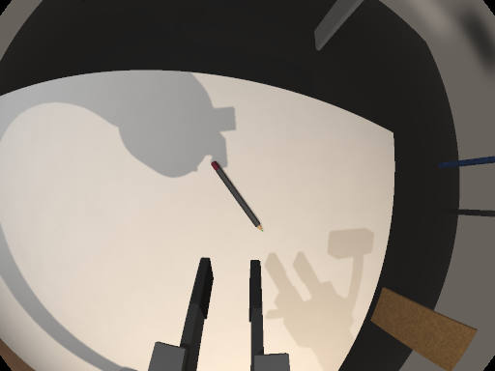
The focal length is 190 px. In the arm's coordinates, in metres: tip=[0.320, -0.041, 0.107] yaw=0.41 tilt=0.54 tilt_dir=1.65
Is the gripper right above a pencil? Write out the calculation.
Pencil: at (236, 194)
Where the gripper would land: (222, 233)
Gap right in the picture ≈ 0.017 m
Gap up in the picture ≈ 0.052 m
Picture right, in the arm's axes = (cos(yaw), sin(yaw)) = (cos(0.41), sin(0.41)) = (0.917, 0.399)
Picture up, in the arm's axes = (-sin(yaw), cos(yaw)) = (-0.399, 0.917)
Move = gap right * picture right + gap up * picture up = 0.017 * (0.917, 0.399) + 0.052 * (-0.399, 0.917) = (-0.005, 0.054) m
Goal = tip + move = (0.320, -0.041) + (-0.005, 0.054) = (0.315, 0.013) m
Distance to move = sqrt((-0.005)^2 + 0.054^2) = 0.054 m
Lined up (within 0.02 m)? 0.054 >= 0.02, so no
